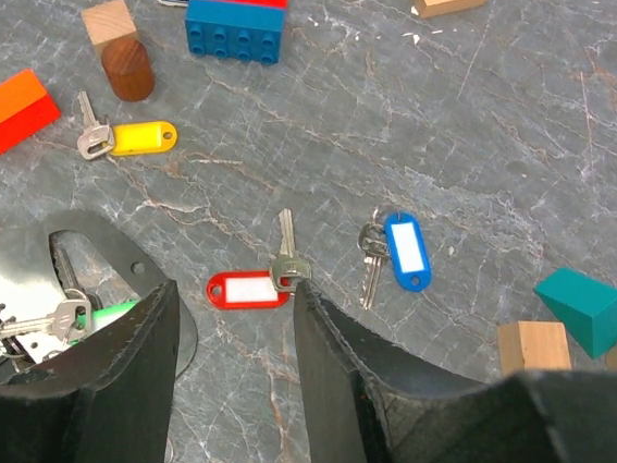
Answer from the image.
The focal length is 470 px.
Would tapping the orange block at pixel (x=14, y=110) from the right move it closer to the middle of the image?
no
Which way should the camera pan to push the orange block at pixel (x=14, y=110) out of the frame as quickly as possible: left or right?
right
